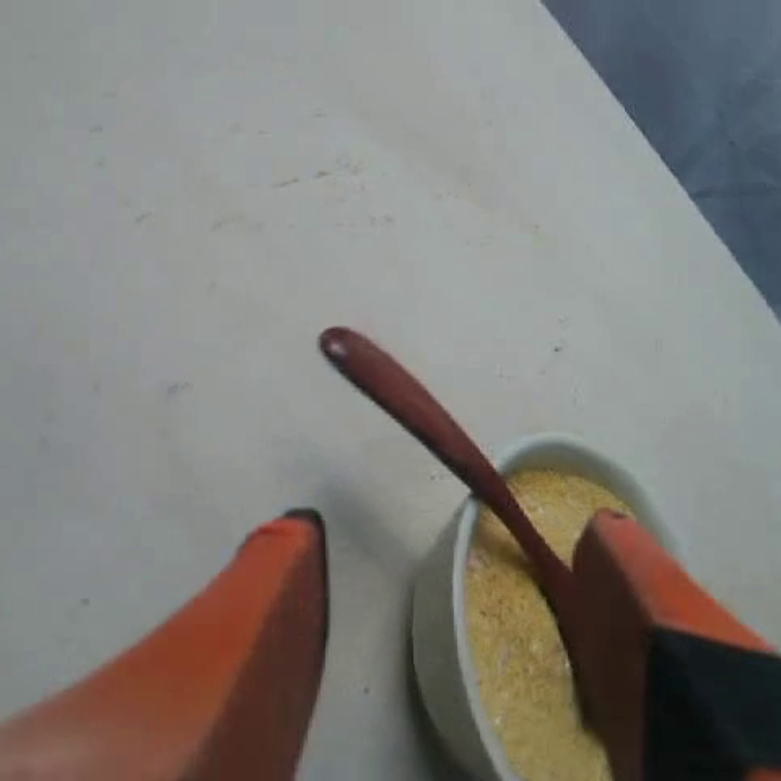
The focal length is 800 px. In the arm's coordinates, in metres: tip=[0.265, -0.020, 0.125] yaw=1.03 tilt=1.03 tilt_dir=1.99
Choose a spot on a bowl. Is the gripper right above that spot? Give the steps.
Bowl: pixel (441, 654)
Where the gripper would land: (88, 633)
Error right in the image: about 0.086 m
Error up in the image: about -0.005 m
Image right, in the arm's axes = (cos(yaw), sin(yaw)) = (cos(1.03), sin(1.03)) = (0.515, 0.857)
Image up, in the arm's axes = (-sin(yaw), cos(yaw)) = (-0.857, 0.515)
Move = error right * image right + error up * image up = 0.086 * (0.515, 0.857) + (-0.005) * (-0.857, 0.515) = (0.049, 0.071) m
Goal = tip + move = (0.265, -0.020) + (0.049, 0.071) = (0.314, 0.051) m
Distance to move = sqrt(0.049^2 + 0.071^2) = 0.086 m
Lined up (within 0.02 m)? 0.086 >= 0.02, so no
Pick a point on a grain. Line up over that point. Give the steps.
Grain: pixel (521, 659)
Where the gripper would land: (88, 633)
Error right in the image: about 0.117 m
Error up in the image: about -0.004 m
Image right, in the arm's axes = (cos(yaw), sin(yaw)) = (cos(1.03), sin(1.03)) = (0.515, 0.857)
Image up, in the arm's axes = (-sin(yaw), cos(yaw)) = (-0.857, 0.515)
Move = error right * image right + error up * image up = 0.117 * (0.515, 0.857) + (-0.004) * (-0.857, 0.515) = (0.064, 0.098) m
Goal = tip + move = (0.265, -0.020) + (0.064, 0.098) = (0.329, 0.078) m
Distance to move = sqrt(0.064^2 + 0.098^2) = 0.117 m
Lined up before moving (within 0.02 m)? 0.117 >= 0.02, so no
